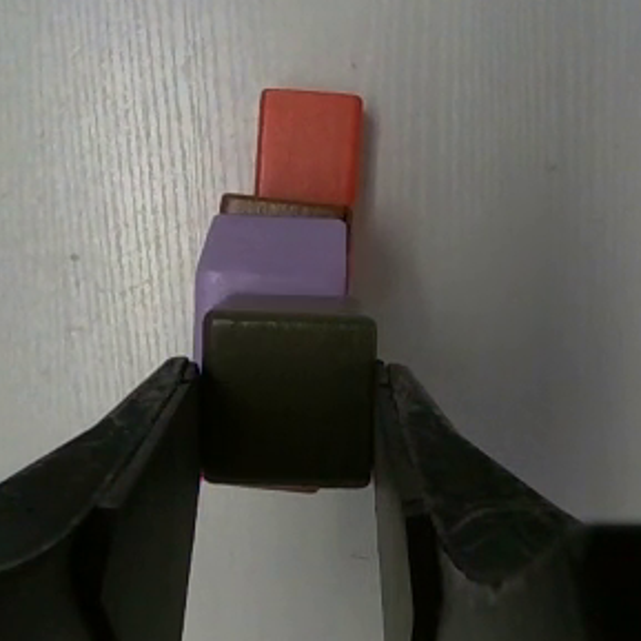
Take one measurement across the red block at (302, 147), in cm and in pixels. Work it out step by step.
Actual size ≈ 2.9 cm
Opposite edges: (257, 144), (357, 151)
Size in pixels = √((357 − 257)² + (151 − 144)²) = 100 px
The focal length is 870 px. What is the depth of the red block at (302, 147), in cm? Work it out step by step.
Depth = focal length × actual size ÷ size in pixels = 870 × 2.9 ÷ 100 = 25.2 cm
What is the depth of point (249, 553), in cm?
29.6
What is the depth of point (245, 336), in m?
0.145
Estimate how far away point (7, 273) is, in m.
0.288
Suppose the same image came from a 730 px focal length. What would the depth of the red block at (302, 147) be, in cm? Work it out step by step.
Depth = focal length × actual size ÷ size in pixels = 730 × 2.9 ÷ 100 = 21.2 cm
